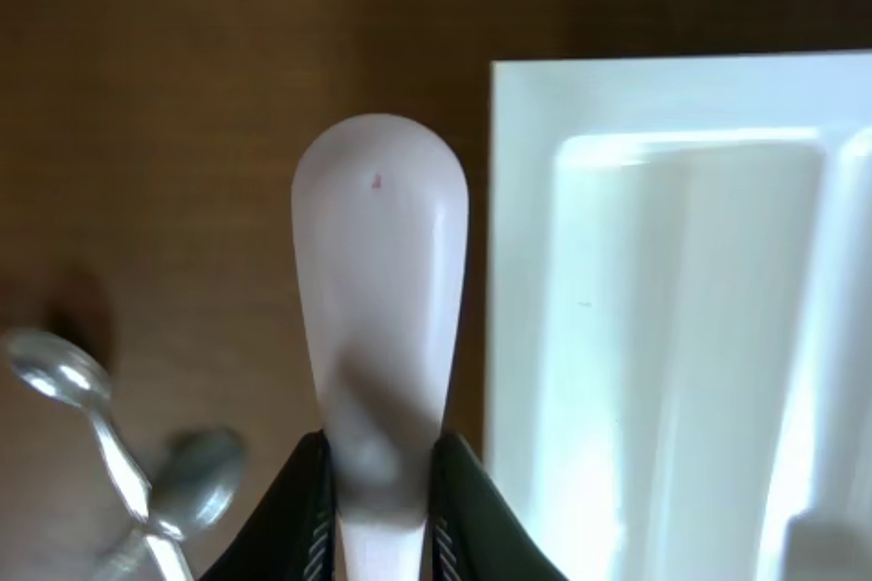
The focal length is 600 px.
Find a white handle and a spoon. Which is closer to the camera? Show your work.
White handle: at (380, 187), depth ≈ 7.4 cm
Spoon: at (196, 481), depth ≈ 23.4 cm
Comparison: 7.4 < 23.4
Answer: white handle
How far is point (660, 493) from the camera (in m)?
0.239
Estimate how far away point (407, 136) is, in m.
0.074
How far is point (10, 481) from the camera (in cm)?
23.2
